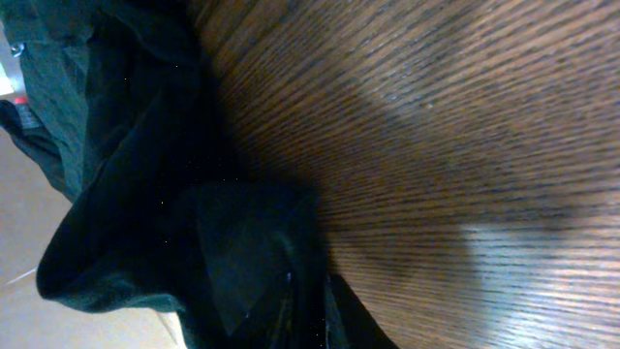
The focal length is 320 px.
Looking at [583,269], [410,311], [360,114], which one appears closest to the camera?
[583,269]

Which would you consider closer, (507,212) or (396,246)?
(507,212)

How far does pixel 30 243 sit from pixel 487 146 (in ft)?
3.190

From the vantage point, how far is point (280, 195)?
0.118m

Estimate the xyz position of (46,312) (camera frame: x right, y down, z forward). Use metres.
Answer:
(-0.632, 0.337, 0.754)

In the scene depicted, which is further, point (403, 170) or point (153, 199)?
point (153, 199)

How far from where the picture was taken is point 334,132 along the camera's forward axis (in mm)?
95

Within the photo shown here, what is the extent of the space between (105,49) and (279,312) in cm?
12.3

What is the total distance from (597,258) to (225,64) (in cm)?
12.0

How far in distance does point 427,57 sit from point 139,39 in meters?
0.108

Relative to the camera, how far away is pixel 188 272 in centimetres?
11.5

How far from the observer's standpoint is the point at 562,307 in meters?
0.071

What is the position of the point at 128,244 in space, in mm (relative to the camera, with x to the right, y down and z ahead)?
(-65, 26, 114)

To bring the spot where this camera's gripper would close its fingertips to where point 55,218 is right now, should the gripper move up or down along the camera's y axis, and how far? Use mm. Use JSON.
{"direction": "down", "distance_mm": 75}

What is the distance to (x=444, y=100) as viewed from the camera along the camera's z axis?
0.069 metres

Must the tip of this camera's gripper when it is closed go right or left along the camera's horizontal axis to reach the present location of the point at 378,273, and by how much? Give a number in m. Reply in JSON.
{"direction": "right", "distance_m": 0.025}

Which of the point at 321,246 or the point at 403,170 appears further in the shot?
the point at 321,246

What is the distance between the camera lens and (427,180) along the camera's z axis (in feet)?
0.264

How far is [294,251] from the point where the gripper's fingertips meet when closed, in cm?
1.4

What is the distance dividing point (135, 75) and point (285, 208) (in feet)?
0.265

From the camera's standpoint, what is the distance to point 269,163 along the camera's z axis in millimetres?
127

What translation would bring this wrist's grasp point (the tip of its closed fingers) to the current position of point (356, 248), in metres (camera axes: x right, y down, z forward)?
(0.018, -0.008, 0.019)

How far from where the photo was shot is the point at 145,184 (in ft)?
0.392

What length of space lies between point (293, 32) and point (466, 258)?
0.078 meters

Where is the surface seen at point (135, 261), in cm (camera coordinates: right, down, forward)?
(-6.1, 3.1, 11.0)

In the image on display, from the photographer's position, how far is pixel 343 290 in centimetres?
7.9

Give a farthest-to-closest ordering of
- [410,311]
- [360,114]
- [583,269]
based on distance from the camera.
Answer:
[410,311], [360,114], [583,269]
